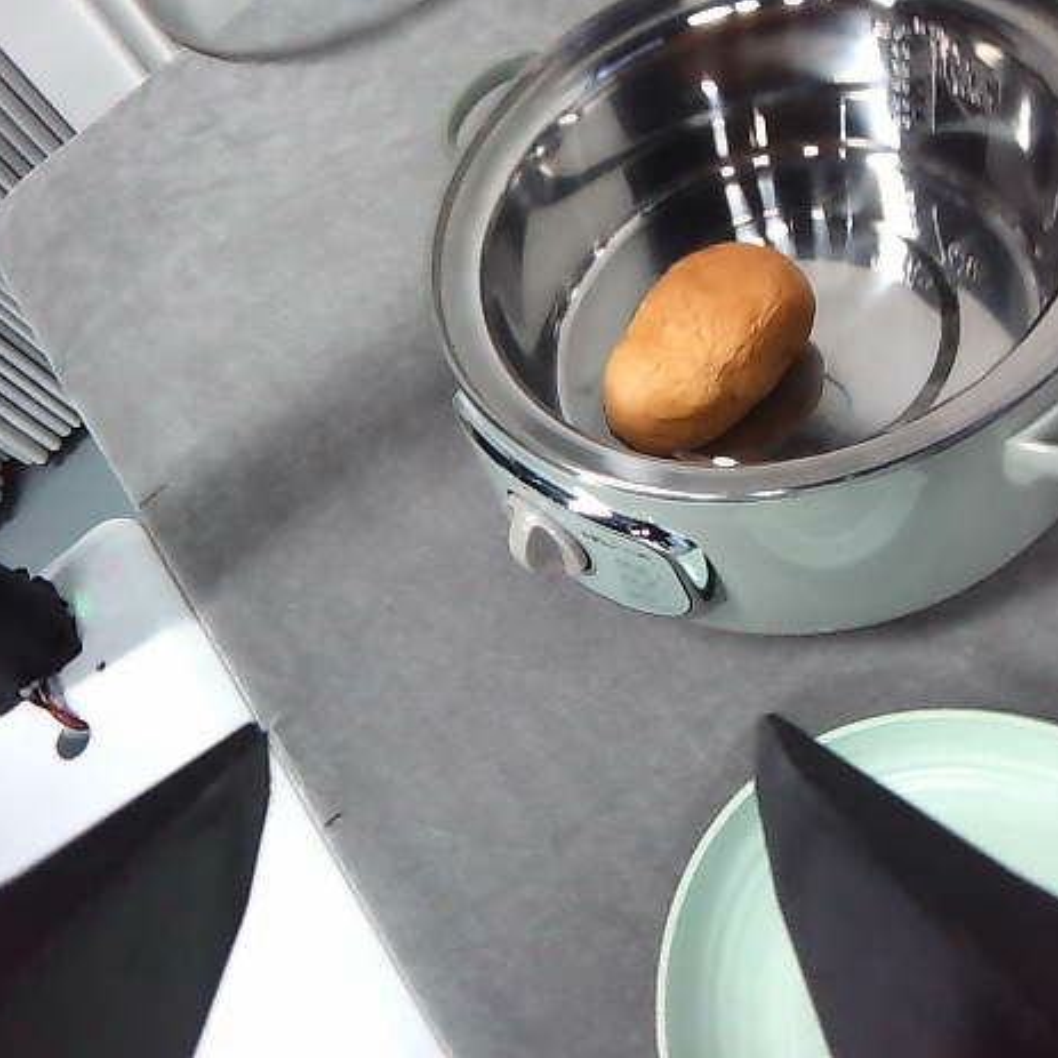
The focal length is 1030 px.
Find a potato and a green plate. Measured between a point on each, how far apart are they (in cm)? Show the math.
Potato: pixel (720, 327), depth ≈ 37.3 cm
Green plate: pixel (1054, 800), depth ≈ 35.1 cm
Gap in the image plane ≈ 19.6 cm
Depth gap = 37.3 − 35.1 = 2.2 cm
Total distance = √(gap in the image plane² + depth gap²) = √(19.6² + 2.2²) = 19.7 cm
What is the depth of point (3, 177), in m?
1.438
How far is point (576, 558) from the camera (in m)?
0.368
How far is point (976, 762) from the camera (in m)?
0.360
